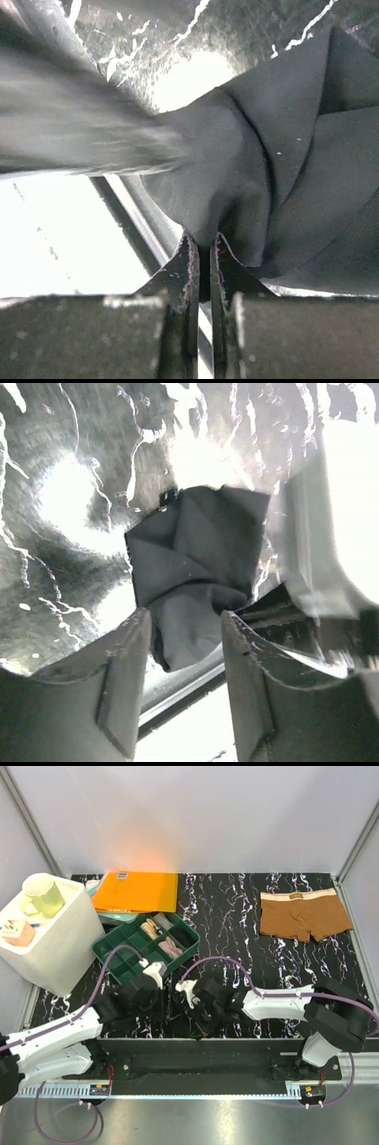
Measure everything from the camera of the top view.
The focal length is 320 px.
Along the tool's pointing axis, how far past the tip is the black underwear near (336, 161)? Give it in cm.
0.5 centimetres

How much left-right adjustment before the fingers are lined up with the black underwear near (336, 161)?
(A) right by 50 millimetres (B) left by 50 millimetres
A

